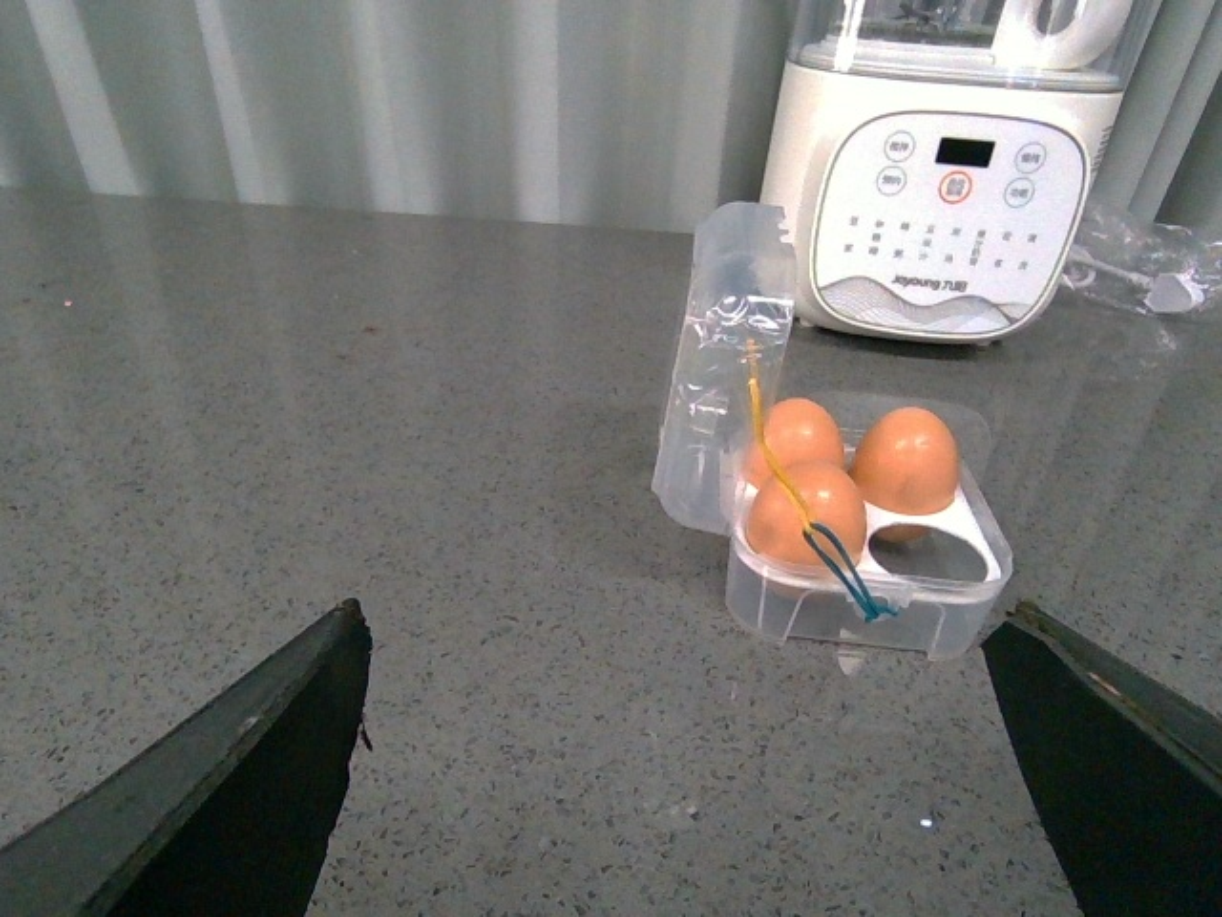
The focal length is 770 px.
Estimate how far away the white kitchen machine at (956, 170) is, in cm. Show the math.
True size ≈ 19.8 cm
Edge pixels: (766, 170), (1095, 170)
Size in the image = 1095 - 766 = 329 px
Distance = focal length × true size / size in the image = 770 × 19.8 / 329 = 46.3 cm
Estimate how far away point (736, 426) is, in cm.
26.5
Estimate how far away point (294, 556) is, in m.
0.32
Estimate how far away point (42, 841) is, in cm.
6.1
